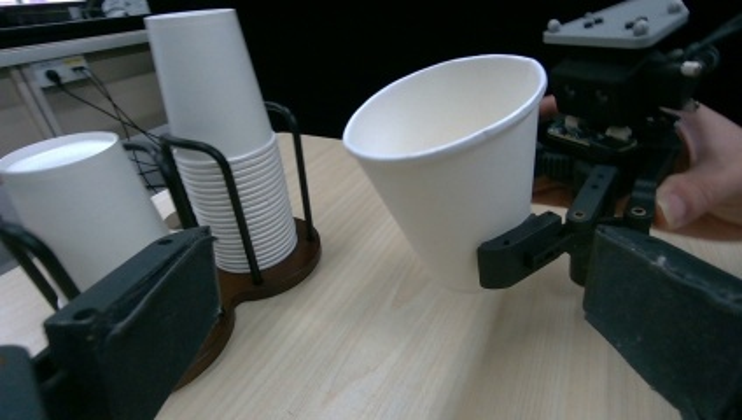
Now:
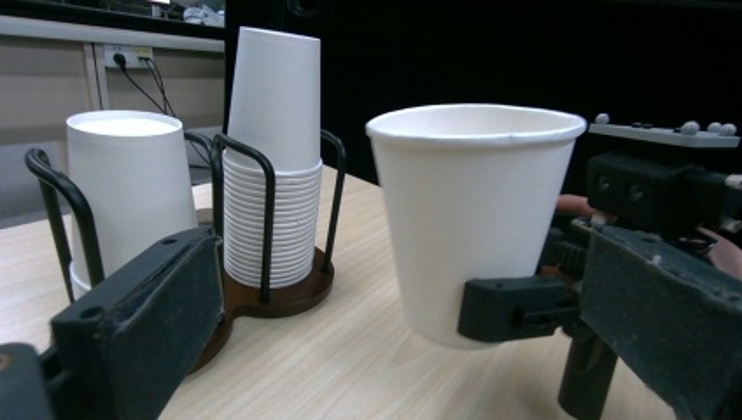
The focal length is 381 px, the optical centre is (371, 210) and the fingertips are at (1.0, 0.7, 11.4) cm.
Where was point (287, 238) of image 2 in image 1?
[263, 219]
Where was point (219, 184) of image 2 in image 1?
[177, 186]
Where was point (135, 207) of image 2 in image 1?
[97, 231]
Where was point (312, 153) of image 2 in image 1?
[262, 129]
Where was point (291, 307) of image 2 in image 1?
[286, 281]
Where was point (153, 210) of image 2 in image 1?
[118, 229]
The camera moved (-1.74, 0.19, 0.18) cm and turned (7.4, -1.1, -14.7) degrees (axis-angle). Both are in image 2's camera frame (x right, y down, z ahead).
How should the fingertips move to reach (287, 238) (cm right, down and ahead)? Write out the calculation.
Same point in image 1: (263, 219)
Lens distortion: small
Without the rotation = (263, 219) rotated by (-7.4, 1.1, 14.7) degrees = (265, 241)
Disparity in x = 265 - 287 = -22 px
Pixels from centre = 265 - 371 = -106 px
Depth = (focal length × move right - pixels from centre × move ahead) / disparity = (381 × (-1.74) - (-106) × 0.18) / (-22) = (-662.94 - (-19.08)) / (-22) = -643.86 / (-22) = 29.3 cm
Right of the camera = (x - centre x) × depth / focal length = (287 - 371) × 29.3 / 381 = -6.5 cm
Down from the camera = (y - centre y) × depth / focal length = (238 - 210) × 29.3 / 381 = 2.2 cm
Offset = (right, down, depth) - fingertips = (-6.5, 2.2, 29.3) - (1.0, 0.7, 11.4) = (-7.5, 1.5, 17.9) cm
Between the fingers? no
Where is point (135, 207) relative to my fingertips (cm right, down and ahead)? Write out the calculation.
Same point in image 1: (97, 231)
Lens distortion: small
Without the rotation = (97, 231) rotated by (-7.4, 1.1, 14.7) degrees = (104, 211)
Disparity in x = 104 - 135 = -31 px
Pixels from centre = 104 - 371 = -267 px
Depth = (focal length × move right - pixels from centre × move ahead) / disparity = (381 × (-1.74) - (-267) × 0.18) / (-31) = (-662.94 - (-48.06)) / (-31) = -614.88 / (-31) = 19.8 cm
Right of the camera = (x - centre x) × depth / focal length = (135 - 371) × 19.8 / 381 = -12.3 cm
Down from the camera = (y - centre y) × depth / focal length = (207 - 210) × 19.8 / 381 = -0.2 cm
Offset = (right, down, depth) - fingertips = (-12.3, -0.2, 19.8) - (1.0, 0.7, 11.4) = (-13.3, -0.9, 8.4) cm
Between the fingers? no
